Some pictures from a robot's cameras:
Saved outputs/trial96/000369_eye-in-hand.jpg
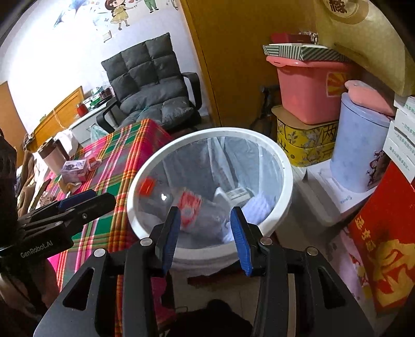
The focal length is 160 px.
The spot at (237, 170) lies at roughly 337 mm from the camera.
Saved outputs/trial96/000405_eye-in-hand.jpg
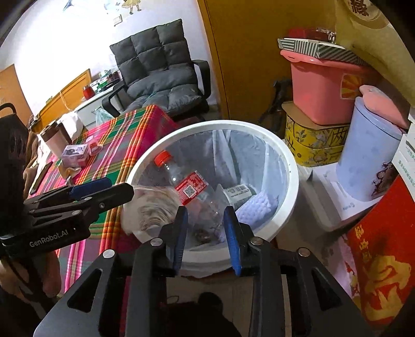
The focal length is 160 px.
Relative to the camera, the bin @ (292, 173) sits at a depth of 166 mm.
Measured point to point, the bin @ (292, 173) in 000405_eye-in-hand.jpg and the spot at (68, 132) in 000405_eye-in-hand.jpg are 1282 mm apart.
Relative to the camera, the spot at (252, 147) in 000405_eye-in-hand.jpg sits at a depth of 269 mm.
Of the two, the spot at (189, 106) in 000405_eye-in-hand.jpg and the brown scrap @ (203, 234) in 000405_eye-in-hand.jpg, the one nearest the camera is the brown scrap @ (203, 234) in 000405_eye-in-hand.jpg.
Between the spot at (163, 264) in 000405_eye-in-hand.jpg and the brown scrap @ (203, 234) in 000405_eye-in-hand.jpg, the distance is 182 mm.
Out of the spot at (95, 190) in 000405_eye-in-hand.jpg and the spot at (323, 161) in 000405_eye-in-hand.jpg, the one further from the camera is the spot at (323, 161) in 000405_eye-in-hand.jpg.
